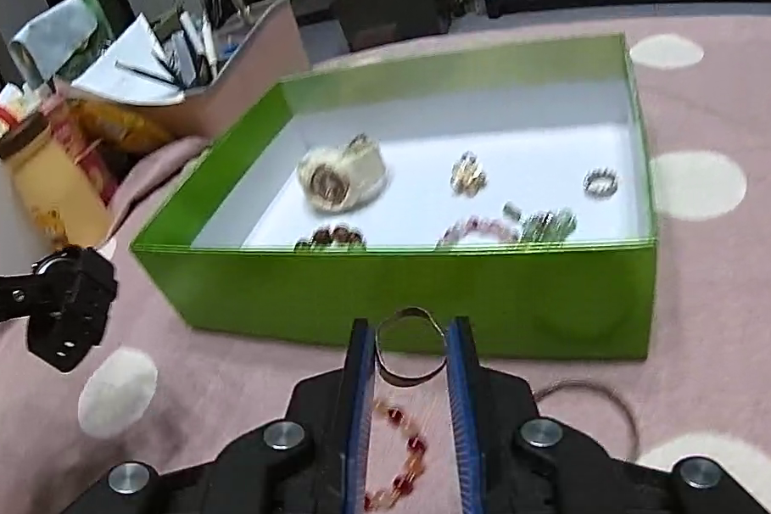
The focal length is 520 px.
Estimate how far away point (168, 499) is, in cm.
6.3
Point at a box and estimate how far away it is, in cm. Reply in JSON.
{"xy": [546, 111], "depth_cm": 37.0}
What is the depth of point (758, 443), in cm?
16.2
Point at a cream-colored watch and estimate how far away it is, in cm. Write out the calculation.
Position in the image: (338, 181)
Endpoints: (304, 190), (383, 161)
Size in pixels = √((383 - 304)² + (190 - 161)²) = 84 px
Actual size ≈ 5.9 cm
Depth = focal length · actual size / size in pixels = 520 · 5.9 / 84 = 36.5 cm
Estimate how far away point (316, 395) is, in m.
0.090
